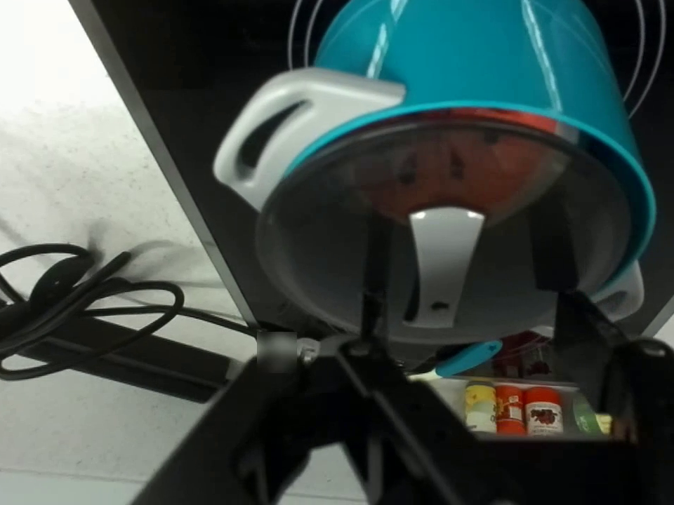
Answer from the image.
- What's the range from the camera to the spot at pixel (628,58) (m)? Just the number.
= 0.186
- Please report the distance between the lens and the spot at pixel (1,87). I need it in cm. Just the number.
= 25.1
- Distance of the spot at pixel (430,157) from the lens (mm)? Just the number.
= 126
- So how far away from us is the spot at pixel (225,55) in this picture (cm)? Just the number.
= 21.1
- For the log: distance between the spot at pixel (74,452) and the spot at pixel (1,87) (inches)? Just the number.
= 15.6
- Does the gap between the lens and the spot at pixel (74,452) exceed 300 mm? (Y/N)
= Y
